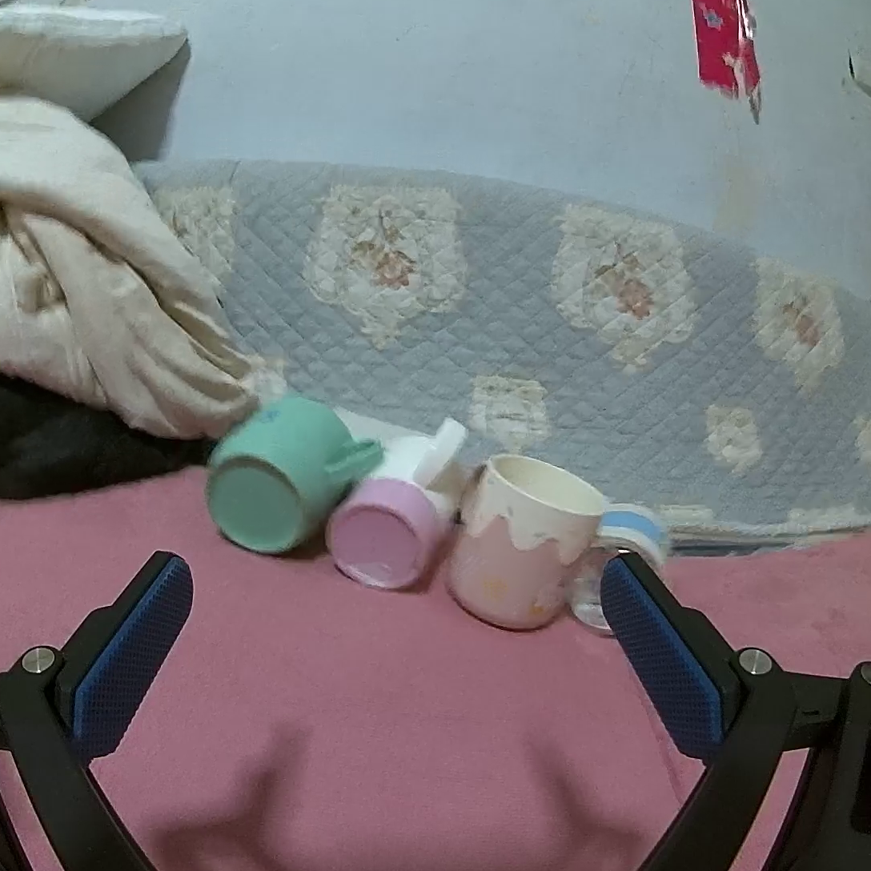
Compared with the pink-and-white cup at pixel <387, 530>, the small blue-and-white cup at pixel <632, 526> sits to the right in the photo.
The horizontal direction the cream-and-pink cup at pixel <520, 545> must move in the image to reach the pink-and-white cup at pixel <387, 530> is left.
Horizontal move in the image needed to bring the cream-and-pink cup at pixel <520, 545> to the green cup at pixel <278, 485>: left.
